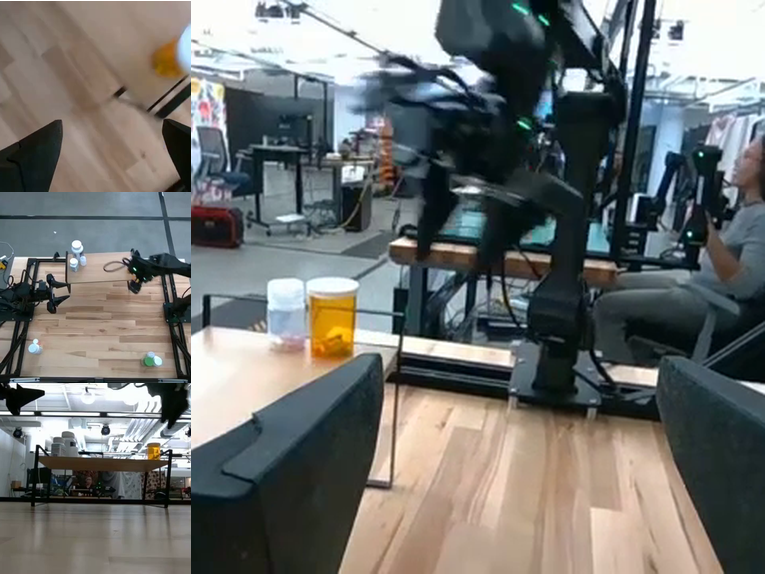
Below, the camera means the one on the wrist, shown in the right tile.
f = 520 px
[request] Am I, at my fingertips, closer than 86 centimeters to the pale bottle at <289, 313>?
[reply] yes
